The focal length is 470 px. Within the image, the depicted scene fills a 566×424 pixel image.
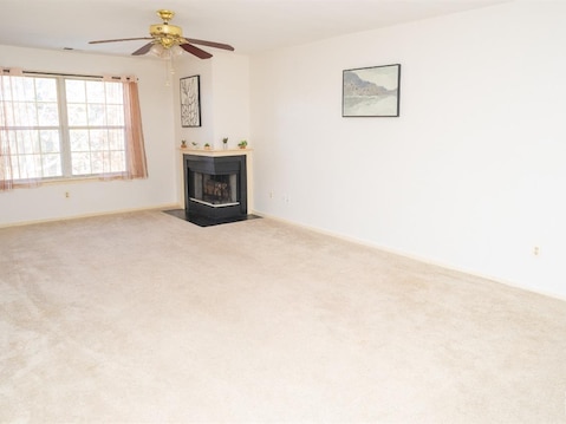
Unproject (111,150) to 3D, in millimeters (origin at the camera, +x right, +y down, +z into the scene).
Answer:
(-2561, -923, 7213)

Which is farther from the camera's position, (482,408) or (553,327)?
(553,327)

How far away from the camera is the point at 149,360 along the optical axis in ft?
9.29

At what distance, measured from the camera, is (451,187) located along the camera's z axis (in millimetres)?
4373

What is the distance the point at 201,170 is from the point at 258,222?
1.17 metres

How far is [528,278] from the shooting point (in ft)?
12.6

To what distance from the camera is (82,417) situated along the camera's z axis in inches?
90.5

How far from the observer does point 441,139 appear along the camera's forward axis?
4.41 meters

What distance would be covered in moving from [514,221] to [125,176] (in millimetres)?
5611

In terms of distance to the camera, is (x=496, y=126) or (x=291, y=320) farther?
(x=496, y=126)

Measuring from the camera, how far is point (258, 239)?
5705mm

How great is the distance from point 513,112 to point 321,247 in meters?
2.43

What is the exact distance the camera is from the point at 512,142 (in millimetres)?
3838

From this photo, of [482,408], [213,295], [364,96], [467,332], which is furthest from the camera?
[364,96]

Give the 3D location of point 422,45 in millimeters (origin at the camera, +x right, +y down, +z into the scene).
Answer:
(1354, -1616, 4471)

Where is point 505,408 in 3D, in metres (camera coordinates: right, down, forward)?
(1.10, 0.97, 2.25)

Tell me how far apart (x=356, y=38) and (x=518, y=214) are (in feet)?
8.58

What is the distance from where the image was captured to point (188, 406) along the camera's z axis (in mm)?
2366

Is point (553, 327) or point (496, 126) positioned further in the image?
point (496, 126)

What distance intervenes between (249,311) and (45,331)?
138 cm

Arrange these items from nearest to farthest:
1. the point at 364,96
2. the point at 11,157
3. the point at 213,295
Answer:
the point at 213,295, the point at 364,96, the point at 11,157

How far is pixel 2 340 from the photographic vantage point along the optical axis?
10.3 feet

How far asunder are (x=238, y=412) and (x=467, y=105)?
3.27 m
